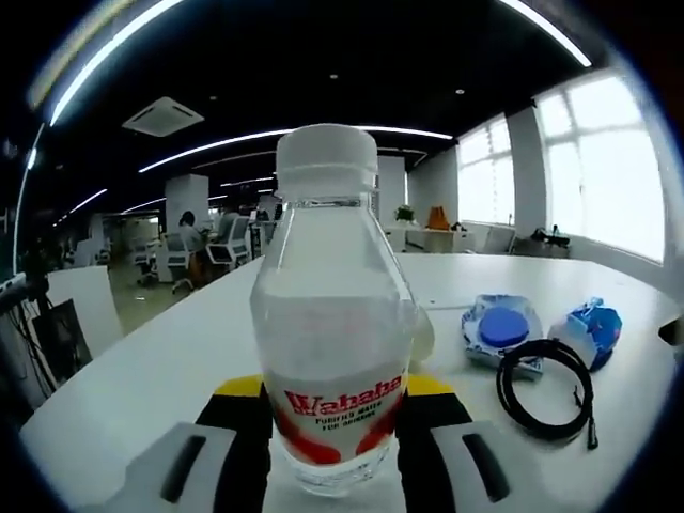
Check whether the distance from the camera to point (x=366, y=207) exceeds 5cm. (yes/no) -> yes
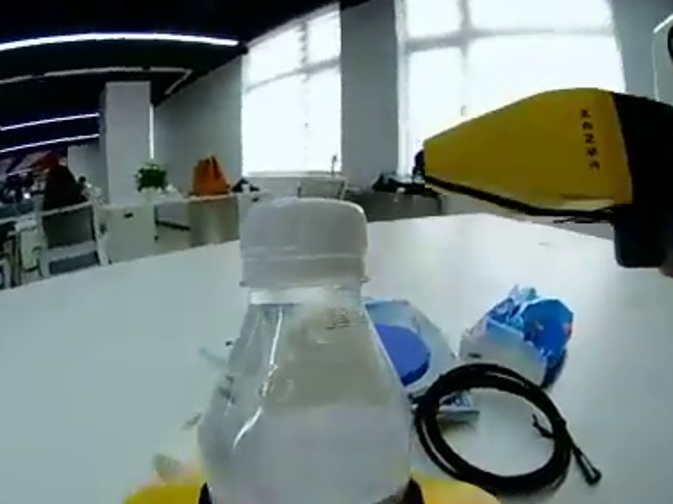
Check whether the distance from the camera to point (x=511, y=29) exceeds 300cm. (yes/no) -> no
